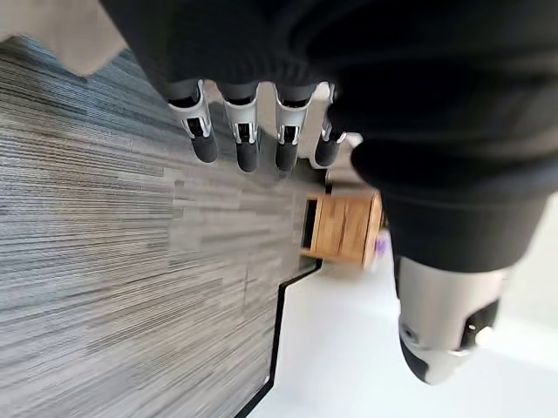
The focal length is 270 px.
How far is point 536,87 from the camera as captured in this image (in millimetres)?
52

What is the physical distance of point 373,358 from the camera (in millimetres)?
1259

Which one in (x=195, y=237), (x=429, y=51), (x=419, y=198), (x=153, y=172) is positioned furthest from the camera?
(x=195, y=237)

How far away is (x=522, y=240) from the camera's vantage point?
0.256 feet

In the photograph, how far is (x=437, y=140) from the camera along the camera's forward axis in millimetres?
64

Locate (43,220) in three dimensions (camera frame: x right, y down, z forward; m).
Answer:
(-0.477, -0.008, 0.540)

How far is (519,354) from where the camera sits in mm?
1055

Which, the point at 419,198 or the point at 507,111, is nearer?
the point at 507,111

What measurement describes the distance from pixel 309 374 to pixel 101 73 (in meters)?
1.454

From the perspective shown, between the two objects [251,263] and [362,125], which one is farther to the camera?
[251,263]

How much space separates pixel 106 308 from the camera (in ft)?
2.219

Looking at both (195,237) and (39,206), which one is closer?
(39,206)

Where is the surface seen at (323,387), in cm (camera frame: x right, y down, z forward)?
(19.3, 81.2, 135.9)

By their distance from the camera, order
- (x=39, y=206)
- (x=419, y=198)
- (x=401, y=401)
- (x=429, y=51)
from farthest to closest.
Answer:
(x=401, y=401)
(x=39, y=206)
(x=419, y=198)
(x=429, y=51)

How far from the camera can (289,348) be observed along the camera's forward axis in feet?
4.779

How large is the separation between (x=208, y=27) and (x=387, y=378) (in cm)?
145.8

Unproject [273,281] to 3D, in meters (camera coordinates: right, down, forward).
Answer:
(-0.060, 0.292, 1.391)

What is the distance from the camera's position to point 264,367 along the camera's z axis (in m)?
1.455

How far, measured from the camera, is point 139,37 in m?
0.077

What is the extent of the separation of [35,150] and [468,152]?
69.0 cm

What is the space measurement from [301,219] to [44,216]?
45.94 inches

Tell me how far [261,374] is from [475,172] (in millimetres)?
1588

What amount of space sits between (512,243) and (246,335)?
1.298 metres
